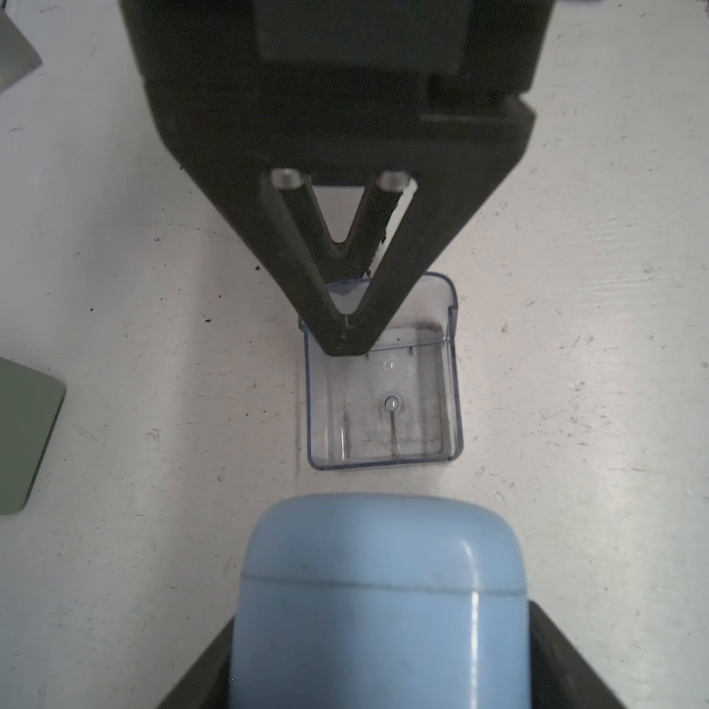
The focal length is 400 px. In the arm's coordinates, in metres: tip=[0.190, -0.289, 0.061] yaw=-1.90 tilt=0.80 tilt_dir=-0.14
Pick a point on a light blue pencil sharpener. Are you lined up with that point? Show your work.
Light blue pencil sharpener: at (351, 608)
Where the gripper would land if lowered vertically: (367, 610)
Error right in the image ≈ 0.003 m
Error up in the image ≈ 0.005 m
Image right, in the arm's axes = (cos(yaw), sin(yaw)) = (cos(-1.90), sin(-1.90)) = (-0.323, -0.946)
Image up, in the arm's axes = (-sin(yaw), cos(yaw)) = (0.946, -0.323)
Move = error right * image right + error up * image up = 0.003 * (-0.323, -0.946) + 0.005 * (0.946, -0.323) = (0.004, -0.004) m
Goal = tip + move = (0.190, -0.289) + (0.004, -0.004) = (0.194, -0.293) m
Distance to move = sqrt(0.004^2 + (-0.004)^2) = 0.006 m
Lined up (within 0.02 m)? 0.006 < 0.02, so yes
